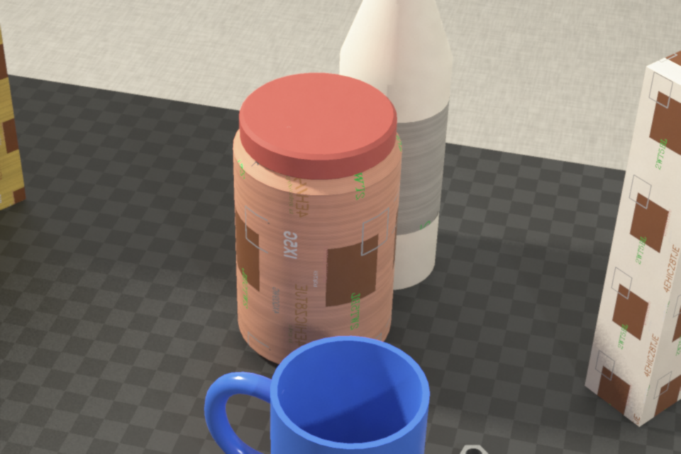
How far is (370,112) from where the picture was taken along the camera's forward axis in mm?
656

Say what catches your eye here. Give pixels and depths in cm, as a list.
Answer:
- mug (332, 401): 62.7 cm

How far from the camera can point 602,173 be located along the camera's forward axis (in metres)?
0.866

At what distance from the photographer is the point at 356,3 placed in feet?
9.550

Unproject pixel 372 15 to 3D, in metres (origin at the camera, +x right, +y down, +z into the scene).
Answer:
(0.016, -0.108, 0.678)

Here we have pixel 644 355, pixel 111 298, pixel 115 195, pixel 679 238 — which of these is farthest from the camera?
pixel 115 195

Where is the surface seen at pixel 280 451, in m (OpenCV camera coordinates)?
(-0.026, 0.098, 0.578)

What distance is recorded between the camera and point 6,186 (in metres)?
0.810

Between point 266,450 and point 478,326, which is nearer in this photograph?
point 266,450

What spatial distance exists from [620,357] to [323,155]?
18.7cm

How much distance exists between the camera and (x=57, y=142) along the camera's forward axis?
87.7 centimetres

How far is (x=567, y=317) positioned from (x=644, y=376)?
0.301 feet

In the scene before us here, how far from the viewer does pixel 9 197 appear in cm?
81.6

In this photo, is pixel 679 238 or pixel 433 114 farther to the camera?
pixel 433 114

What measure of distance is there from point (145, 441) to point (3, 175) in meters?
0.222

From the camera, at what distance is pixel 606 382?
2.271 ft

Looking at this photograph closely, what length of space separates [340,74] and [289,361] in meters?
0.183

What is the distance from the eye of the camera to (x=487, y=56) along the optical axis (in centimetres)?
274.3
